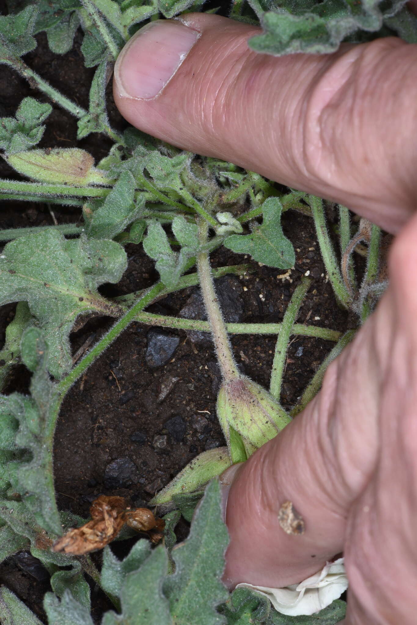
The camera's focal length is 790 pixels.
How far is the green flower bud @ (59, 166) to the crumpled white petal @ (307, 591)? approx. 8.9 cm
Do you know how wide the plant debris is? approx. 0.8 cm
length the green flower bud @ (59, 166) please approx. 1.9 cm
Give me the width of the green flower bud @ (59, 166), please. approx. 0.7 cm
Depth reading at the green flower bud @ (59, 166)? approx. 15.0 cm
From the gray stone @ (160, 347), how far is the green stem @ (237, 327)? approx. 1.8 cm
Which is further off, the plant debris or the gray stone @ (160, 347)? the gray stone
